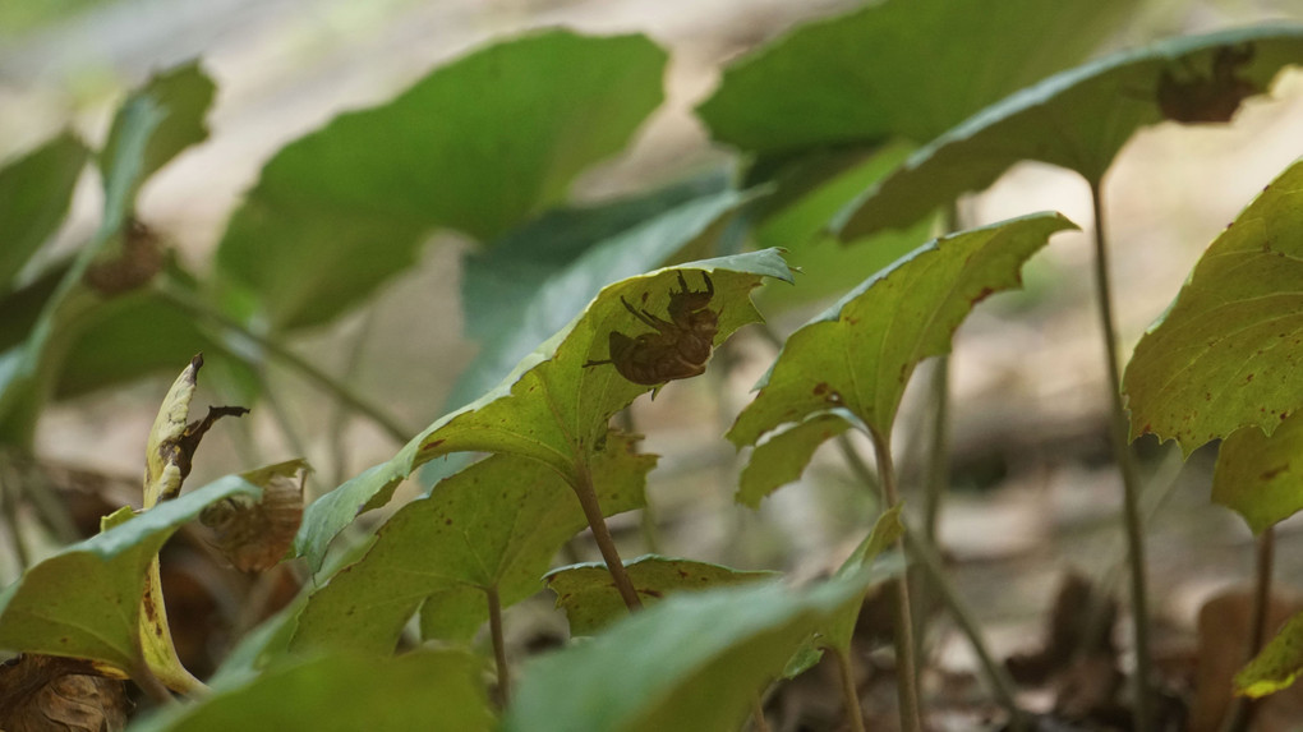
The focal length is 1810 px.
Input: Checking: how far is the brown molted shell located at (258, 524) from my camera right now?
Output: The depth is 44.7 cm.
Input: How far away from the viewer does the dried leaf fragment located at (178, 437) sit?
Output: That's 42.7 cm.
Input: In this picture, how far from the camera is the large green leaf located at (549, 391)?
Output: Depth: 43.5 cm.
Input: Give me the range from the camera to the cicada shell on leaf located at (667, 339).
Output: The cicada shell on leaf located at (667, 339) sits about 45.1 cm away.
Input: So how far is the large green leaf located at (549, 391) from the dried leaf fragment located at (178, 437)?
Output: roughly 8.9 cm
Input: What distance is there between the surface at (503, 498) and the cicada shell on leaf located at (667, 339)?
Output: It comes to 6.5 cm.
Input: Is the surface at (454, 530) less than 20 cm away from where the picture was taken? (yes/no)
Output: no
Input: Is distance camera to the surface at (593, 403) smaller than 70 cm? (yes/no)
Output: yes
